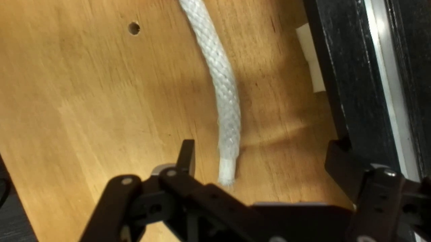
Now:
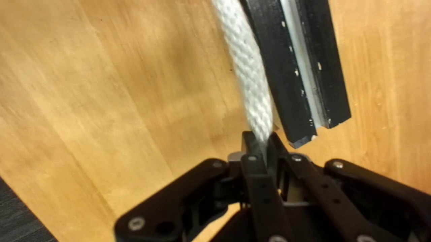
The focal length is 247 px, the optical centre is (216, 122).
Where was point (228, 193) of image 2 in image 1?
on the gripper
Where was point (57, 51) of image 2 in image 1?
[123, 158]
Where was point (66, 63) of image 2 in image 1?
[129, 170]
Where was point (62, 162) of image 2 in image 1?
out of view
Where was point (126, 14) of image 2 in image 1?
[194, 132]
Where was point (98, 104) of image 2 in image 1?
hidden
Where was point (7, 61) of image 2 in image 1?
[80, 162]
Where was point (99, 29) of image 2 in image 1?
[166, 143]
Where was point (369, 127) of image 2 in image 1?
out of view
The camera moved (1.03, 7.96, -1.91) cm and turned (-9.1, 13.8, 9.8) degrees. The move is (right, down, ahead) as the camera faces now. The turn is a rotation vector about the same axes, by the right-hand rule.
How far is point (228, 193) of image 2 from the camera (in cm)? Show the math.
Match in image 1: it moves with the camera, so can't triangulate
Estimated depth ≈ 12.2 cm
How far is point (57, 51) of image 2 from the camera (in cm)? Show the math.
Match in image 1: (123, 158)
Lens distortion: small
Without the rotation = (123, 158) rotated by (9.1, -13.8, -9.8) degrees = (55, 143)
Disparity in y = 143 − 51 = 92 px
Pixels from centre = 143 − 122 = 21 px
Depth = (focal length × move down − pixels from centre × move ahead) / disparity = (247 × 7.96 − 21 × (-1.91)) / 92 = (1966.12 − (-40.11)) / 92 = 2006.23 / 92 = 21.8 cm
